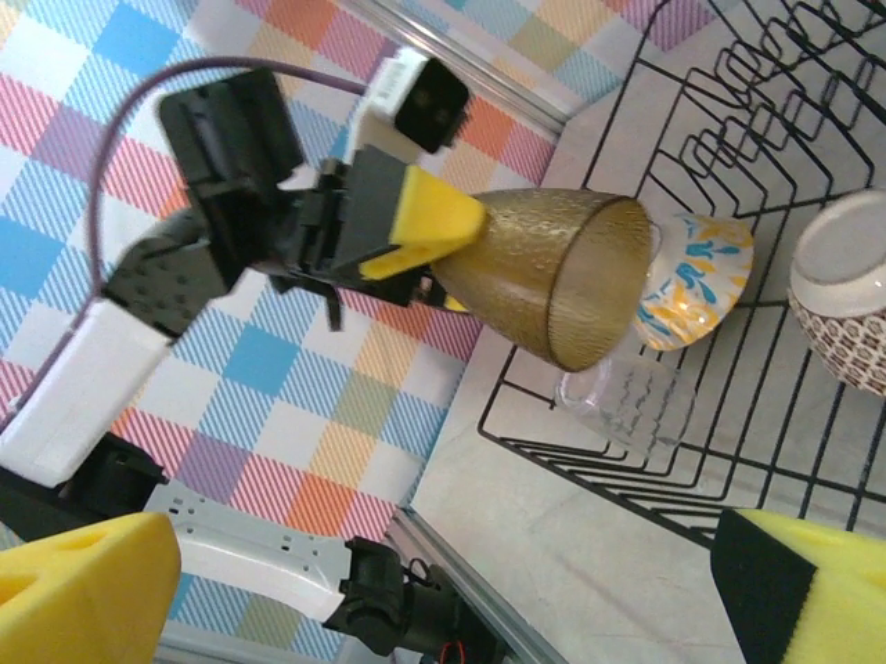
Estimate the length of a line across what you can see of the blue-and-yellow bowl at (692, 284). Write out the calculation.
Physical span ≈ 10.2 cm
Edges: (683, 348), (707, 216)
Span in the image = √((707 - 683)² + (348 - 216)²) = 134 px
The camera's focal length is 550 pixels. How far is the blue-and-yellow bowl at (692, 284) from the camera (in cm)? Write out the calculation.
Depth = focal length · physical span / span in the image = 550 · 10.2 / 134 = 41.9 cm
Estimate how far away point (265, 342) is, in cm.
82.6
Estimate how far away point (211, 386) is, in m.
0.799
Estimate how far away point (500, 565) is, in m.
0.562
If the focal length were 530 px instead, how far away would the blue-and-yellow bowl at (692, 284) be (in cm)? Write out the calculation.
Depth = focal length · physical span / span in the image = 530 · 10.2 / 134 = 40.3 cm
